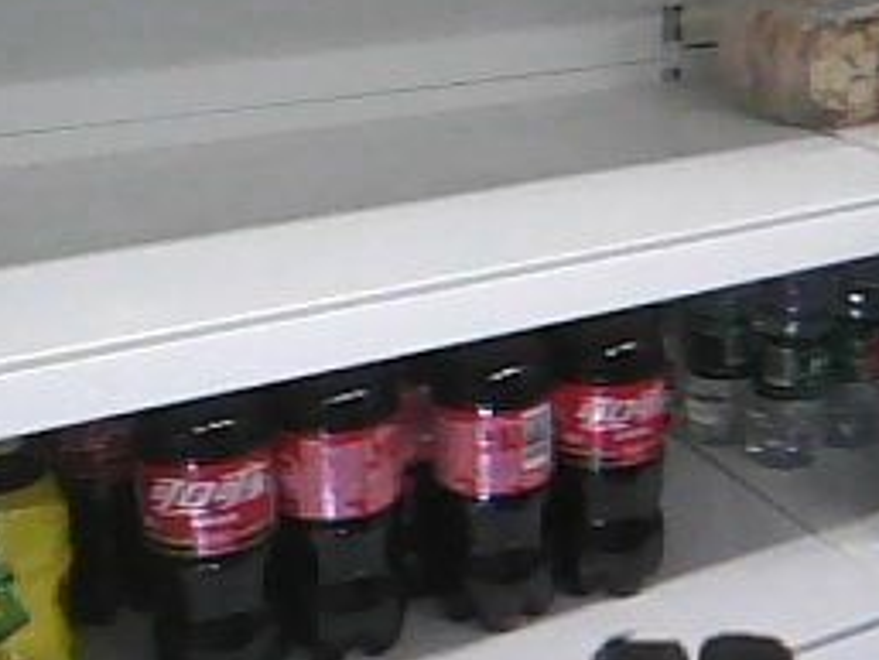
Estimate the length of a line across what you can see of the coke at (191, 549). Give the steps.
Physical size: about 6.7 cm
Edge pixels: (148, 552), (267, 544)
Size in pixels = sqrt((267 - 148)^2 + (552 - 544)^2) = 119 px
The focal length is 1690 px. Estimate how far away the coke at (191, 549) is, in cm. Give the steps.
Distance from the camera = focal length * physical size / size in pixels = 1690 * 6.7 / 119 = 95.2 cm
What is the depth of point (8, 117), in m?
1.049
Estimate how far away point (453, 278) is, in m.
0.871
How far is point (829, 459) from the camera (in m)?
1.347
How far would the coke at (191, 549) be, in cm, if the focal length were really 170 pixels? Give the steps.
Distance from the camera = focal length * physical size / size in pixels = 170 * 6.7 / 119 = 9.6 cm
